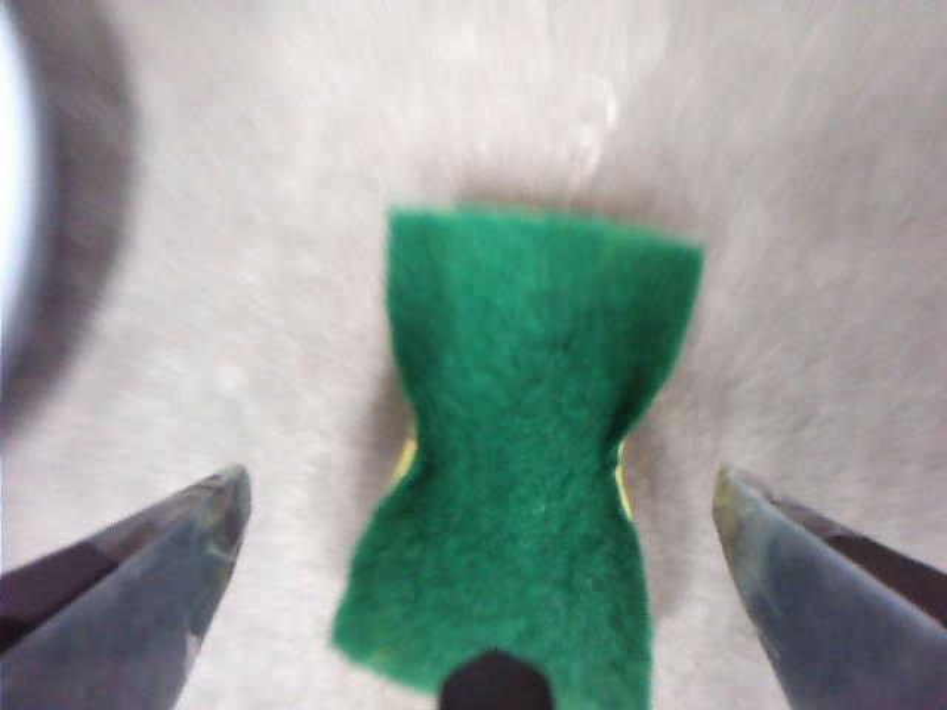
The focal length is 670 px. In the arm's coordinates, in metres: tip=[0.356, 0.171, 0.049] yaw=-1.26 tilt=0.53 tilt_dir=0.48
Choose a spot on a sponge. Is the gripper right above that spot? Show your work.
Sponge: at (517, 519)
Where the gripper would land: (485, 481)
Offset right in the picture: about 0.007 m
Offset up in the picture: about -0.008 m
Picture right, in the arm's axes = (cos(yaw), sin(yaw)) = (cos(-1.26), sin(-1.26)) = (0.306, -0.952)
Picture up, in the arm's axes = (-sin(yaw), cos(yaw)) = (0.952, 0.306)
Move = offset right * picture right + offset up * picture up = 0.007 * (0.306, -0.952) + (-0.008) * (0.952, 0.306) = (-0.005, -0.009) m
Target = tip + move = (0.356, 0.171) + (-0.005, -0.009) = (0.351, 0.162) m
Length of the move = sqrt((-0.005)^2 + (-0.009)^2) = 0.010 m
Lined up (within 0.02 m)? 0.010 < 0.02, so yes
